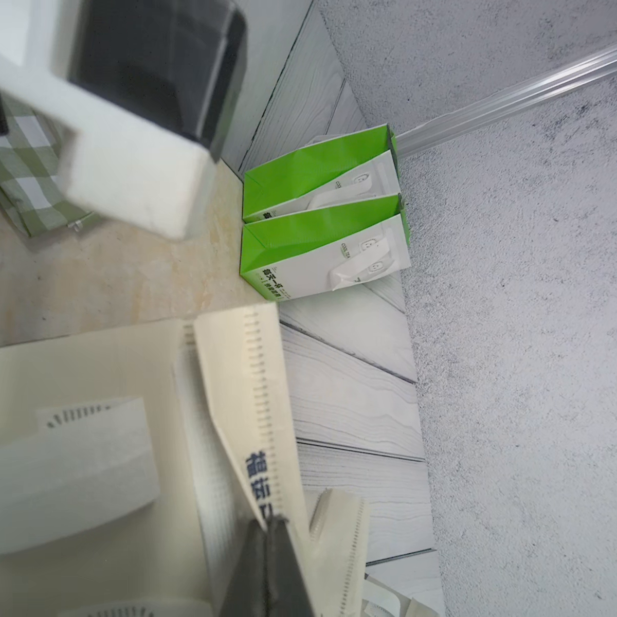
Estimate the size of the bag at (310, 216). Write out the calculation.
Physical span ≈ 25.5 cm
Edges: (242, 231), (401, 198)
Apparent span = √((401 − 242)² + (231 − 198)²) = 162 px
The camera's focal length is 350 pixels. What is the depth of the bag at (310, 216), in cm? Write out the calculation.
Distance from the camera = focal length × physical span ÷ apparent span = 350 × 25.5 ÷ 162 = 55.1 cm
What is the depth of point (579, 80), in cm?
54.4
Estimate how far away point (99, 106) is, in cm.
6.6
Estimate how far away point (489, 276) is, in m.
0.57
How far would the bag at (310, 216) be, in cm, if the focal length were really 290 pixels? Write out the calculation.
Distance from the camera = focal length × physical span ÷ apparent span = 290 × 25.5 ÷ 162 = 45.6 cm
